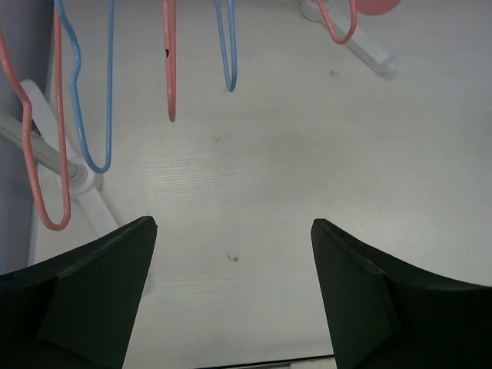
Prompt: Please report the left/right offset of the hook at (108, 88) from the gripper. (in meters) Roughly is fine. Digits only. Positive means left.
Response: +0.21

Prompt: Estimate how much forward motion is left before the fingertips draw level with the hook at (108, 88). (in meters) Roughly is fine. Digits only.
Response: 0.35

